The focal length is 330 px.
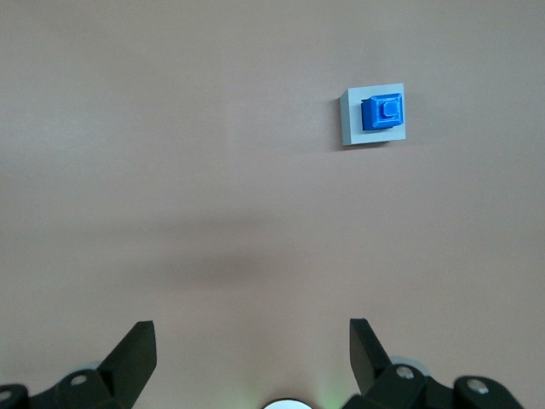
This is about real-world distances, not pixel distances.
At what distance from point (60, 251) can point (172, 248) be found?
233 millimetres

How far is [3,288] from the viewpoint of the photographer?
67.7 cm

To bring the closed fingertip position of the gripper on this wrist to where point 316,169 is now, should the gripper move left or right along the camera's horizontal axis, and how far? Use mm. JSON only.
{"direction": "right", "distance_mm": 87}

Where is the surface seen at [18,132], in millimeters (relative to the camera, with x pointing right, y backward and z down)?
(-500, -629, -141)

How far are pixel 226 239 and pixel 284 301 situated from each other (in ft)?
0.570

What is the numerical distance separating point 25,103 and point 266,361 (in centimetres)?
70.2

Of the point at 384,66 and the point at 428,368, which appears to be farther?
the point at 428,368

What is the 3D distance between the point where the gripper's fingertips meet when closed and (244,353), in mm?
595

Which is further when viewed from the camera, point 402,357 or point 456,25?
point 402,357

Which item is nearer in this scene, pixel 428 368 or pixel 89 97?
pixel 89 97

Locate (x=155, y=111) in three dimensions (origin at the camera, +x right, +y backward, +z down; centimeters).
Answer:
(-22.9, -62.0, -17.8)

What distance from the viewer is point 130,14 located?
59.6 cm

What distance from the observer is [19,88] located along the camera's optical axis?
61.7 centimetres

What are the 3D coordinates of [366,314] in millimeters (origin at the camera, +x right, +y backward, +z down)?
(185, -671, 225)

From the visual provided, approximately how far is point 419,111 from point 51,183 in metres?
0.726

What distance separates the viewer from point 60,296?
0.677 m

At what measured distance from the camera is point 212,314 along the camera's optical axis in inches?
26.62

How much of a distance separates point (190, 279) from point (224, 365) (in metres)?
0.200

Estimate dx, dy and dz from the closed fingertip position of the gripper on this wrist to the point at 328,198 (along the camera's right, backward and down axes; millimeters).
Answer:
(111, -484, -65)

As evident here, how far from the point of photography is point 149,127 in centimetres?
62.4

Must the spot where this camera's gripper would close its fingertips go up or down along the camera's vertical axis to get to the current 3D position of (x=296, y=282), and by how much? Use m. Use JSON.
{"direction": "down", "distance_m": 0.103}

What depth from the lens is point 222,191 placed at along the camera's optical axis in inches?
25.20

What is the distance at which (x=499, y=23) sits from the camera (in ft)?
1.931

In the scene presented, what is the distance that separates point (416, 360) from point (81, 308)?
27.99 inches

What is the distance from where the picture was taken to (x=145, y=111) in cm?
62.0
